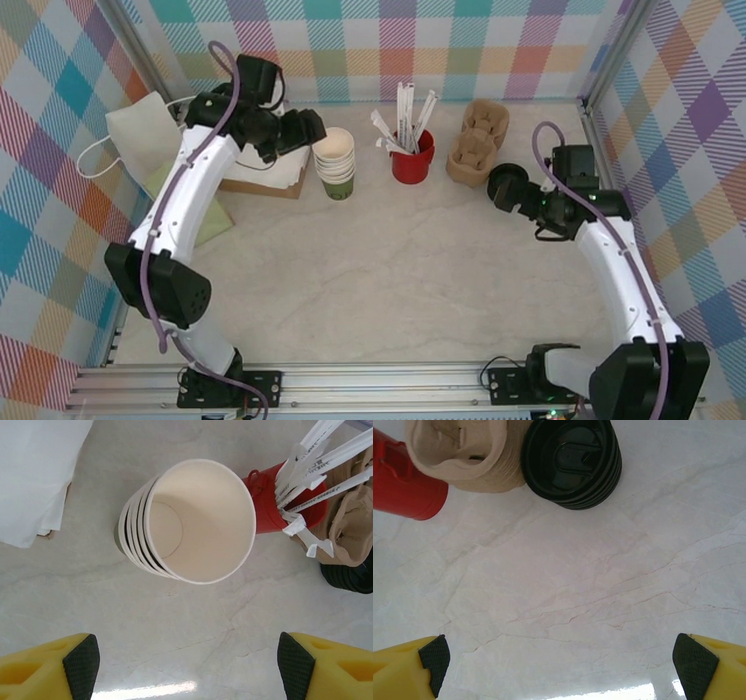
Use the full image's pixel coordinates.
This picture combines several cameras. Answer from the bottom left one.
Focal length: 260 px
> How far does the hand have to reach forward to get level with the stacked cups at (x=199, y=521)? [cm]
Around 20 cm to go.
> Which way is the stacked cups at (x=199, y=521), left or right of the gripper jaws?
Right.
